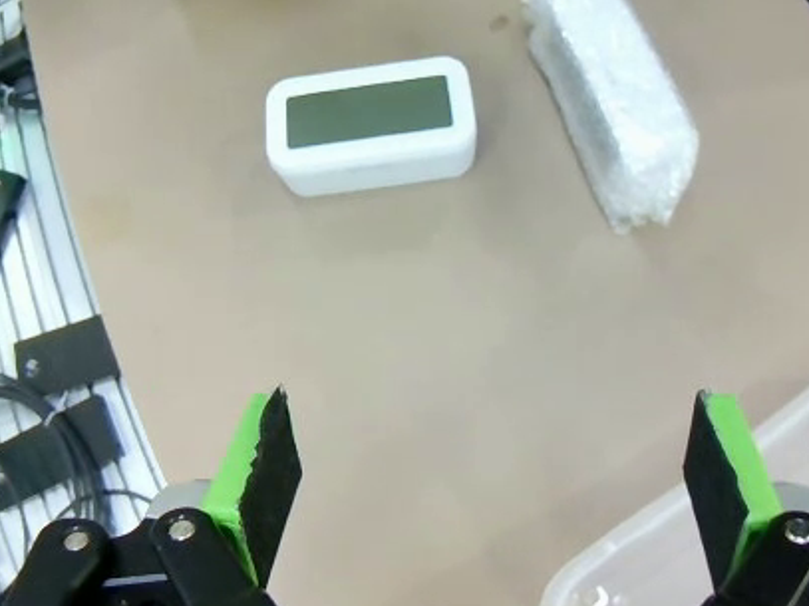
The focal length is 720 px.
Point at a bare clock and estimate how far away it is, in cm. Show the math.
Pixel: (372, 126)
Opposite edges: (268, 142), (474, 113)
Span in the image = √((474 - 268)² + (142 - 113)²) = 208 px
True span ≈ 12.4 cm
Distance = focal length × true span / span in the image = 720 × 12.4 / 208 = 42.9 cm
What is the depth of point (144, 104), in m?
0.498
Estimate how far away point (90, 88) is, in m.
0.513
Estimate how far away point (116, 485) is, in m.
0.507
